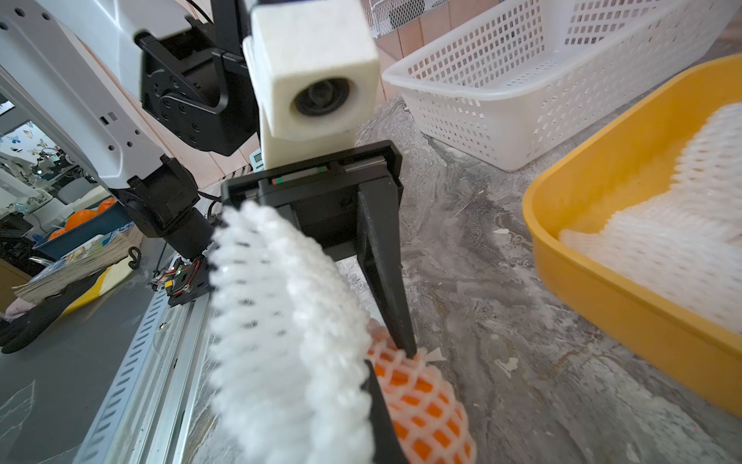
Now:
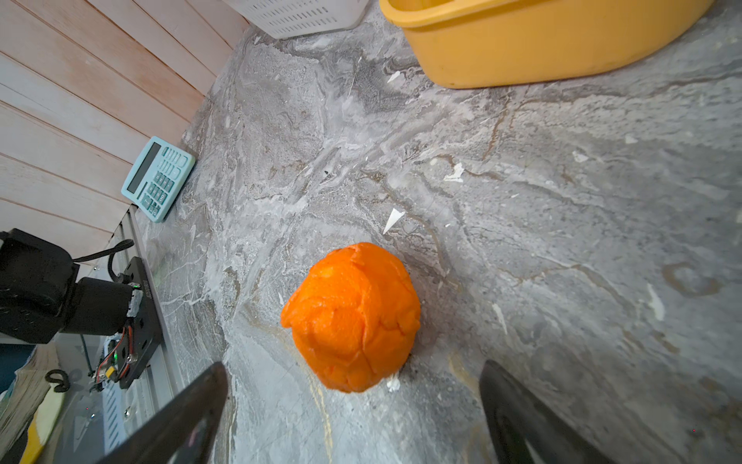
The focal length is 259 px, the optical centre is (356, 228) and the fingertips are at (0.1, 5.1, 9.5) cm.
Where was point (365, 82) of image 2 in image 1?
[474, 216]
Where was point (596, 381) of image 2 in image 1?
out of view
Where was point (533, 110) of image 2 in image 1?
[611, 370]
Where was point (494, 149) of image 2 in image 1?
[555, 374]
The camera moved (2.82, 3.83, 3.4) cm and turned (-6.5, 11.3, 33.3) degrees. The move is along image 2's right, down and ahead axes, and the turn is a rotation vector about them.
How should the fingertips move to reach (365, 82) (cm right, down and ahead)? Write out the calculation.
Same point in image 1: (474, 216)
Lens distortion: small, but non-square pixels can throw off triangulation
Estimated depth ≈ 25.5 cm
Right of the camera ≈ 0.9 cm
Down from the camera ≈ -13.4 cm
Offset = (right, down, depth) − fingertips = (0.9, -13.4, 25.5) − (0.1, 5.1, 9.5) = (0.8, -18.5, 16.0) cm
If I closed now, would that point be between the fingertips? no
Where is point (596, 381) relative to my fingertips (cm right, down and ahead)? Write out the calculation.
Same point in image 1: out of view, so can't triangulate
Estimated depth ≈ 10.2 cm
Right of the camera ≈ 9.5 cm
Down from the camera ≈ 5.6 cm
Offset = (right, down, depth) − fingertips = (9.5, 5.6, 10.2) − (0.1, 5.1, 9.5) = (9.4, 0.5, 0.7) cm
If I closed now, would that point be between the fingertips? no
